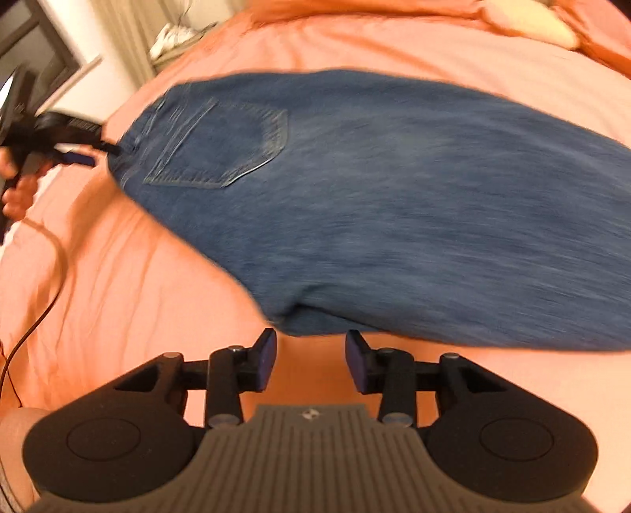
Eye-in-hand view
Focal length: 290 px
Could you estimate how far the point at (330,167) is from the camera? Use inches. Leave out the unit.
7.8
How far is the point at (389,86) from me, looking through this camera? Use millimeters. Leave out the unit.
227
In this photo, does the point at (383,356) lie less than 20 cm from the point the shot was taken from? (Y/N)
Y
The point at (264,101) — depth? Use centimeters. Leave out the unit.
26.2
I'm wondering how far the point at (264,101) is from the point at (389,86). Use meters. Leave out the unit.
0.124
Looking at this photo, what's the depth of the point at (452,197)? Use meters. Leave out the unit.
0.168
